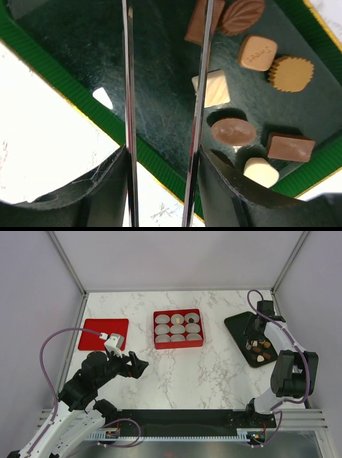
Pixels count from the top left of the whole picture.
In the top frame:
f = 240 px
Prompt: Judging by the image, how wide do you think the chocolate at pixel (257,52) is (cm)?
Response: 2.8 cm

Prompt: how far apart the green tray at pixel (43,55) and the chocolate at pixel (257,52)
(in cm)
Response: 17.6 cm

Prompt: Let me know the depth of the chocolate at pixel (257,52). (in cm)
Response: 18.7 cm

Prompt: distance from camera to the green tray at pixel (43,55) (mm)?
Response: 205 mm

